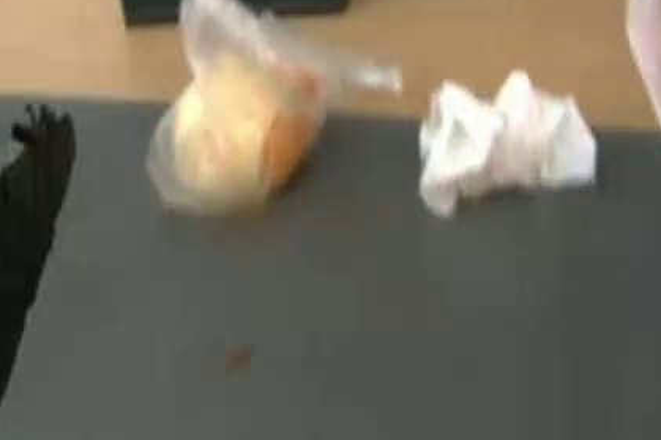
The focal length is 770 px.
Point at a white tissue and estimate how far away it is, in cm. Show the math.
Pixel: (529, 139)
Edge pixels: (421, 155), (583, 118)
Size in pixels = √((583 − 421)² + (155 − 118)²) = 166 px
Actual size ≈ 8.9 cm
Depth = focal length × actual size / size in pixels = 770 × 8.9 / 166 = 41.3 cm
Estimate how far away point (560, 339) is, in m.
0.328
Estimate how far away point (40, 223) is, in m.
0.111
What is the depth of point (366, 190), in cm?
43.2
